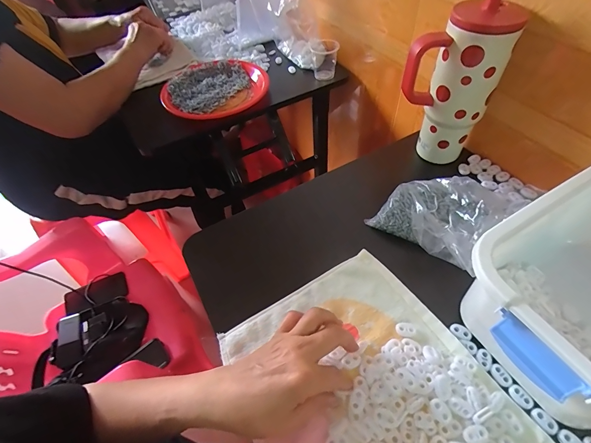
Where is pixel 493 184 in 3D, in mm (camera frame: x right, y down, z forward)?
(312, -58, 496)

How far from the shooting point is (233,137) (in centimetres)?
152.6

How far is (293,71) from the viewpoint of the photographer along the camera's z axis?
2.561 feet

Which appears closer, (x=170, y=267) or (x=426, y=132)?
(x=426, y=132)

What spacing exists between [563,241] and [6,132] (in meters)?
0.998

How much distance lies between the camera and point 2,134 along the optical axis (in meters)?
0.656

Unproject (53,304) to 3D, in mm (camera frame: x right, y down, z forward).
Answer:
(-702, 240, 912)

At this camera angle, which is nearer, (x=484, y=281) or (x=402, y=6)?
(x=484, y=281)

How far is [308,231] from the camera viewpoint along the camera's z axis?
555 mm

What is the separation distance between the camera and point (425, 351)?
34.0 centimetres

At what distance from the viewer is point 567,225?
1.295ft

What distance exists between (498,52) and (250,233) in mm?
414

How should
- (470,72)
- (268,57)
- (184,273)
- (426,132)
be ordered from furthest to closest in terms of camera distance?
(184,273) → (268,57) → (426,132) → (470,72)

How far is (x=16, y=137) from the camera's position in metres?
0.665

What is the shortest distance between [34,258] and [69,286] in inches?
5.32

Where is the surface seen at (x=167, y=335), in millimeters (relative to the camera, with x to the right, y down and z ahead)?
(-359, 320, 880)

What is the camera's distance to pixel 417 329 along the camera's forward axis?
35.9 cm

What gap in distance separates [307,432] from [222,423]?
8.9 cm

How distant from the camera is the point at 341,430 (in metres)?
0.300

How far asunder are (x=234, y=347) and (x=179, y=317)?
0.629 meters

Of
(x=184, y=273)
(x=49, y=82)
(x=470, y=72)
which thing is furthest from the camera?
(x=184, y=273)

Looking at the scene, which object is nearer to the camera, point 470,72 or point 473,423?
point 473,423

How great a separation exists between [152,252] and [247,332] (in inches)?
36.70
